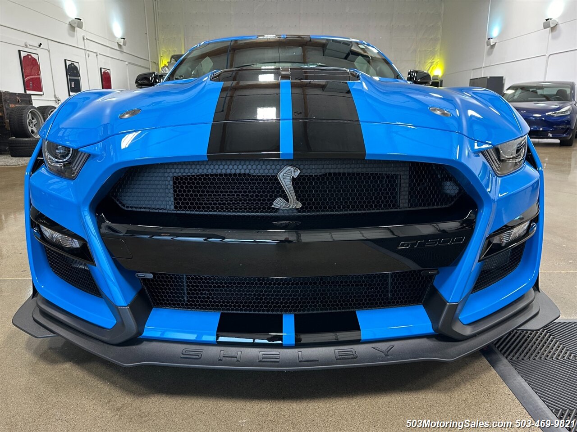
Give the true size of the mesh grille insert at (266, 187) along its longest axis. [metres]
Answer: Roughly 1.23 meters at its longest.
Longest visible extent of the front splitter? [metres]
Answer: Estimated 1.85 meters.
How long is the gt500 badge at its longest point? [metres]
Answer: Estimated 0.23 meters.
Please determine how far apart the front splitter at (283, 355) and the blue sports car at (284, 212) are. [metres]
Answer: Estimated: 0.49 meters.
